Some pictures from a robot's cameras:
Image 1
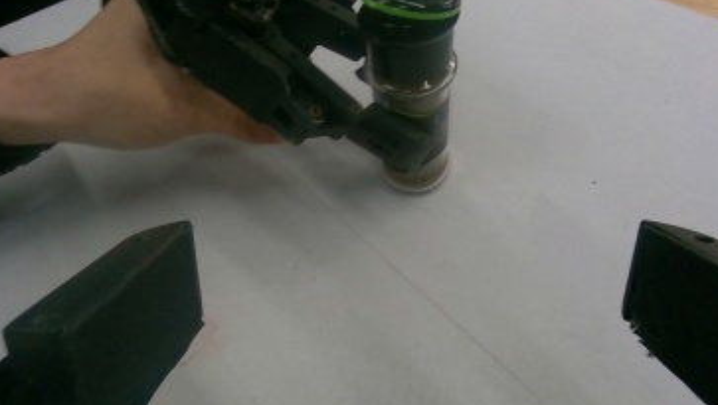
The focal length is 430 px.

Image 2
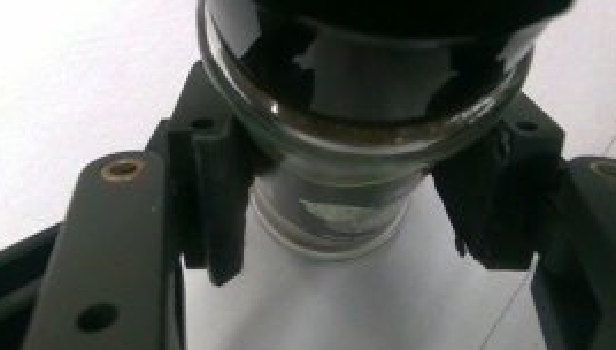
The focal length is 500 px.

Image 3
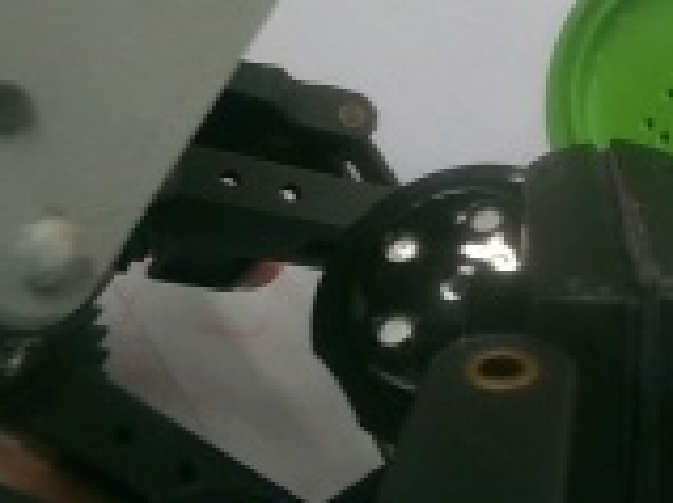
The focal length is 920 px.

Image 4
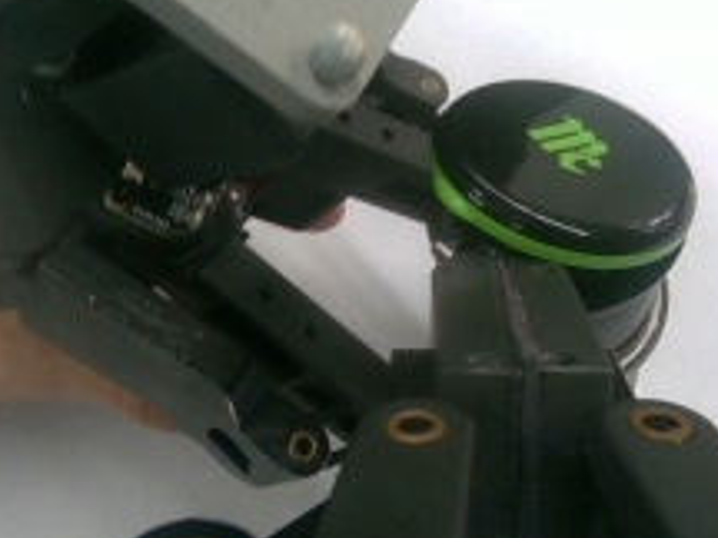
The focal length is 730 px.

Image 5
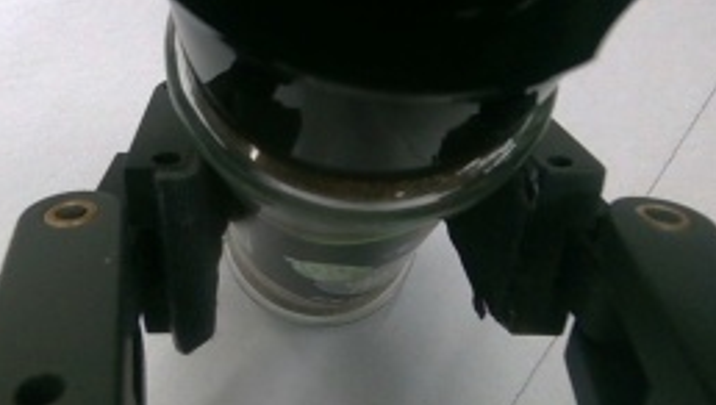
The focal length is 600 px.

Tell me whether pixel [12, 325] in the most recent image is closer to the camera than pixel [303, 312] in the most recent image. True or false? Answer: True.
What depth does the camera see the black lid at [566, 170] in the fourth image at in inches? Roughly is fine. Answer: About 4in.
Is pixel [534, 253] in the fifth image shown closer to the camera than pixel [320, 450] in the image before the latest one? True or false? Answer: True.
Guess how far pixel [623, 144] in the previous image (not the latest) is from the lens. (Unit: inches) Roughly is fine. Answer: About 4in.
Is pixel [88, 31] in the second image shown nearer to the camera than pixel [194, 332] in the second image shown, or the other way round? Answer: Pixel [194, 332] in the second image shown.
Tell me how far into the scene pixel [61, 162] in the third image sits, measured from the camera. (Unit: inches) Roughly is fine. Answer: About 3in.
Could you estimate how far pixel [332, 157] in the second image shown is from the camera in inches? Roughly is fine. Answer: About 2in.
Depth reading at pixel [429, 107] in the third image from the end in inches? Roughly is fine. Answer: About 11in.
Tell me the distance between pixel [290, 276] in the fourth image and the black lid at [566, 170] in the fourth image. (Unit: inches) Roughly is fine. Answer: About 6in.
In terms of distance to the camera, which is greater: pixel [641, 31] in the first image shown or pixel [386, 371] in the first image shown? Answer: Pixel [641, 31] in the first image shown.
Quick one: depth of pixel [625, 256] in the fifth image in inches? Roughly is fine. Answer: About 2in.
